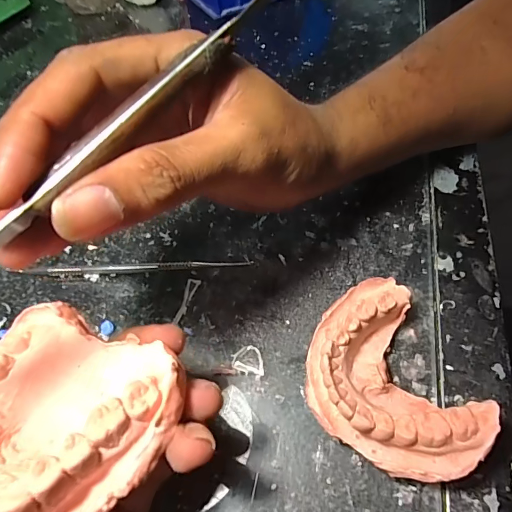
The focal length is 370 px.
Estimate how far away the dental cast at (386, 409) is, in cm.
16.0
